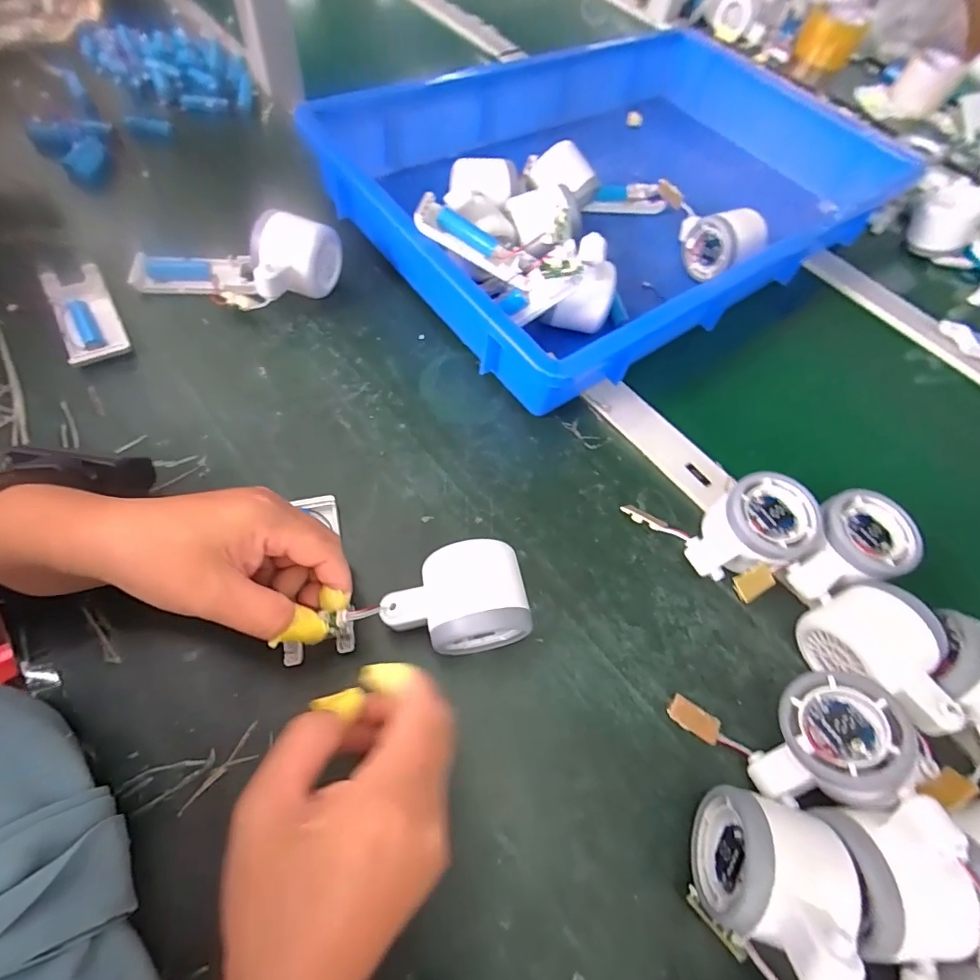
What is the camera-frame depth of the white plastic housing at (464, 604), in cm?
29.3
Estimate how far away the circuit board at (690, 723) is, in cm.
29.9
